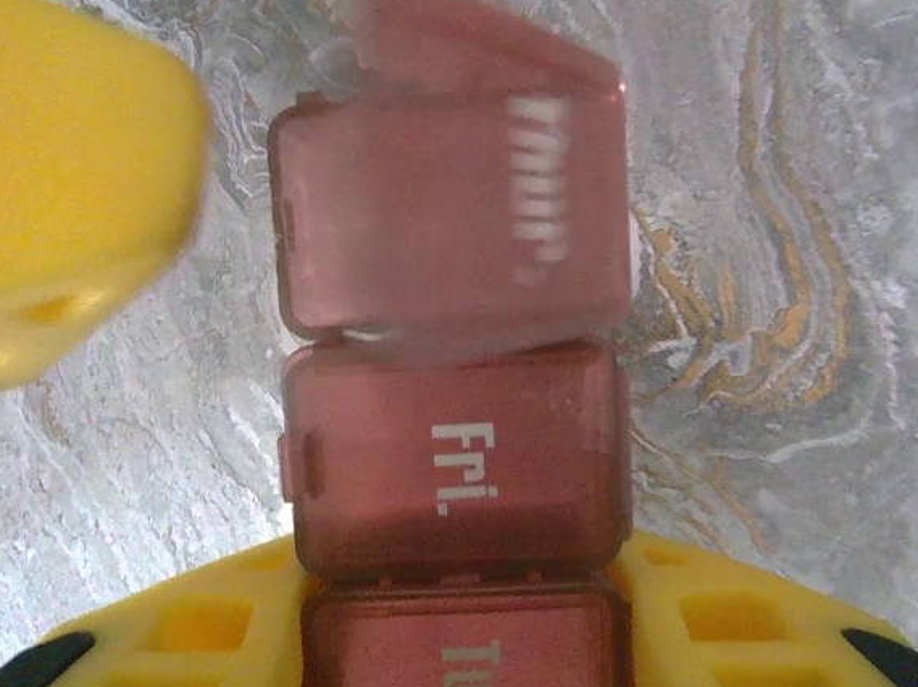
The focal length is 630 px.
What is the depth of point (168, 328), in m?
0.176
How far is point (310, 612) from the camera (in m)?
0.071
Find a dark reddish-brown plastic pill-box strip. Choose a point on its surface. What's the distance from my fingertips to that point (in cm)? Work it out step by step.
Where the fingertips would meet: at (465, 563), depth ≈ 9.3 cm
Dark reddish-brown plastic pill-box strip: at (486, 468), depth ≈ 7.1 cm
Forward = object depth - fingertip depth = 7.1 - 9.3 = -2.2 cm
Right of the fingertips ≈ 0.2 cm
Down from the fingertips ≈ -1.9 cm
Total distance = √(forward² + right² + down²) = √((-2.2)² + 0.2² + (-1.9)²) = 2.9 cm
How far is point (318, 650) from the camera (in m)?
0.071
